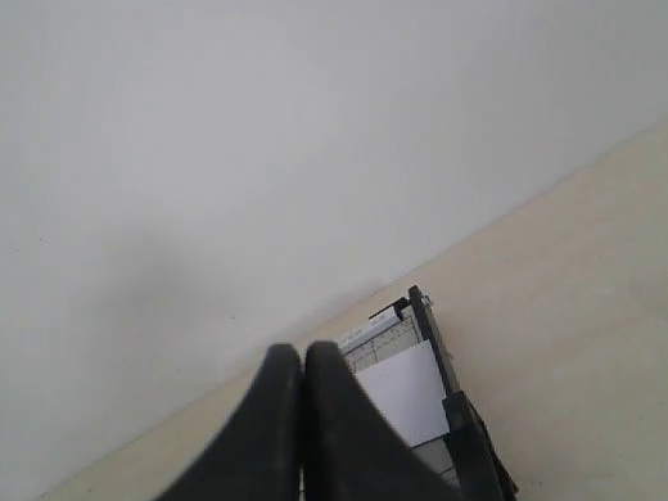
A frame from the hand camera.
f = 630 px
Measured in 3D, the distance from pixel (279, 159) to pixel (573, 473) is 15.8in.
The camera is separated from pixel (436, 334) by 20.0in.
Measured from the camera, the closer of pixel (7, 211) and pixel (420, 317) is pixel (420, 317).
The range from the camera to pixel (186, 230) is 26.9in.
